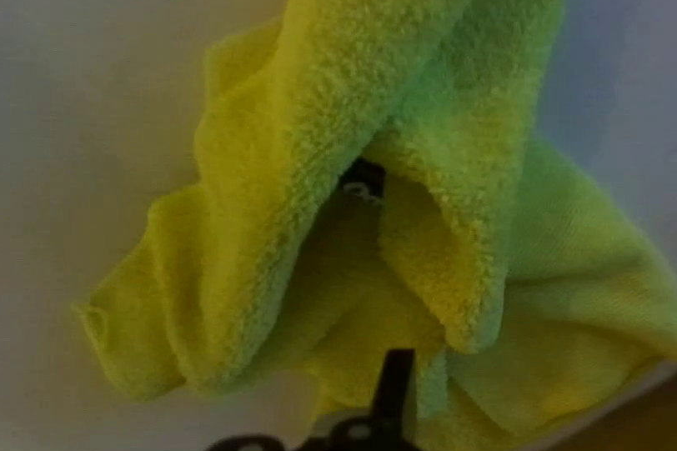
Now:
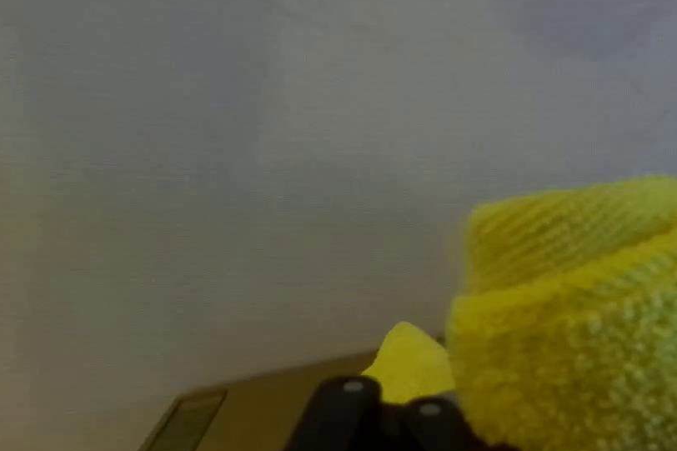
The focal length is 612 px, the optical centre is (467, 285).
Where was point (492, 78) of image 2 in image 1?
hidden
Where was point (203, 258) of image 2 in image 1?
out of view
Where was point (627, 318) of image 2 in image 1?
moved
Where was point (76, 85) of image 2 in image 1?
[7, 373]
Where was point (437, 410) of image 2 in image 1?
on the gripper
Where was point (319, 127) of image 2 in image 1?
hidden
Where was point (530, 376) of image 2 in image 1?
moved
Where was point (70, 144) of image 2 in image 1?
[38, 428]
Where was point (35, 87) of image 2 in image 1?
out of view
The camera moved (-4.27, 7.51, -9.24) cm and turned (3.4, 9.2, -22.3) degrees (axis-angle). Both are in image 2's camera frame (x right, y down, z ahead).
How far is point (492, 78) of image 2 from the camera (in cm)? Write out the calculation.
Match in image 1: hidden, so can't triangulate
Depth by eye ≈ 33.6 cm
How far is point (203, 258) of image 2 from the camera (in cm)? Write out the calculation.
Match in image 1: out of view, so can't triangulate
Depth by eye ≈ 39.4 cm
